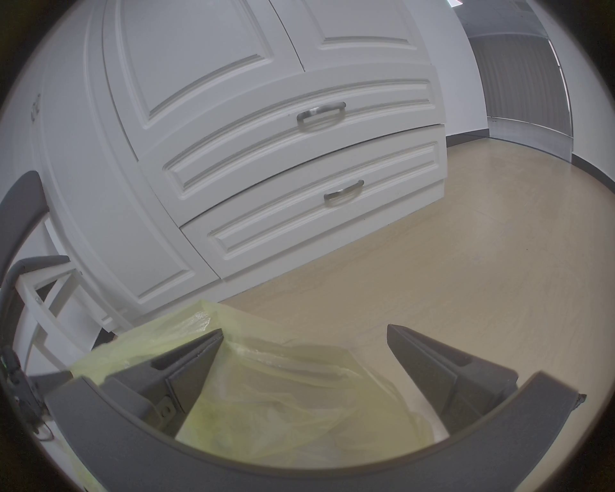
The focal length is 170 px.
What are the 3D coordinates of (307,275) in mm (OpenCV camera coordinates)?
(0, 80, 453)

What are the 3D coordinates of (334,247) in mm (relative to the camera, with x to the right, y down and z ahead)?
(80, 3, 486)

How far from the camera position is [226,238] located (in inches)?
15.03

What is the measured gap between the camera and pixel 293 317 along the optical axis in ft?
1.188

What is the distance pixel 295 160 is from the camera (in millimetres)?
327

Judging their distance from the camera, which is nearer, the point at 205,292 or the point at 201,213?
the point at 201,213

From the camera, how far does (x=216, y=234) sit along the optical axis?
0.370 metres

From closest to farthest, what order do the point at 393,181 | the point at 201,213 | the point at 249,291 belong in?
the point at 201,213 < the point at 393,181 < the point at 249,291

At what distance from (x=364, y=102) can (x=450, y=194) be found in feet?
1.614

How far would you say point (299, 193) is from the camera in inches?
14.70

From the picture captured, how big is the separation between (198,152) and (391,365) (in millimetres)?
524

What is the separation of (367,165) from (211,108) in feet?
1.196

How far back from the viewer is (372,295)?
333 mm

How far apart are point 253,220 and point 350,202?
0.813 feet

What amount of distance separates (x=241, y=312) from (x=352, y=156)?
493mm

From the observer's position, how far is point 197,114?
0.760 ft

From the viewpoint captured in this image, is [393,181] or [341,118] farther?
[393,181]

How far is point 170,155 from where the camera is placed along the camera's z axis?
9.95 inches

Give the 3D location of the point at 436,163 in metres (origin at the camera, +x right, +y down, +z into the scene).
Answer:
(0.408, -0.263, 0.408)

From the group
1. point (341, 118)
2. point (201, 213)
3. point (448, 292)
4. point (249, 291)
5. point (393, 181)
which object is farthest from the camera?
point (249, 291)

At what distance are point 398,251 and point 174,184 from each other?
553 millimetres

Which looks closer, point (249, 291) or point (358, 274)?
point (358, 274)

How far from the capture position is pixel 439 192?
47.9 cm
